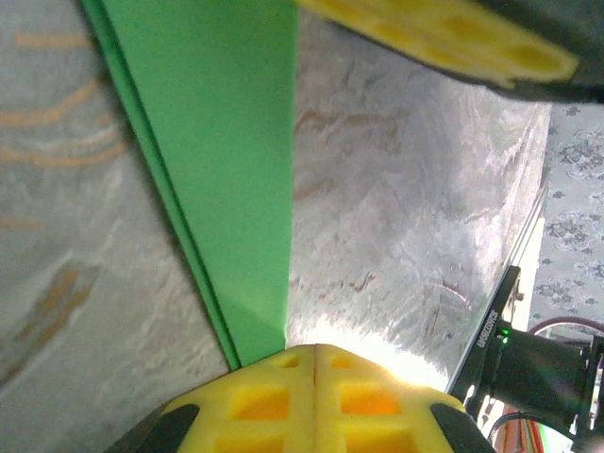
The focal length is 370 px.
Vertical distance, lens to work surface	5.4 cm.
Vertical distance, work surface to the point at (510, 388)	2.9 cm.
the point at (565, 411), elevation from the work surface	6.5 cm.
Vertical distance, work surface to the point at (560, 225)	2.1 cm.
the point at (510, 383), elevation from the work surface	2.9 cm.
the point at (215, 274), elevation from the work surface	0.0 cm.
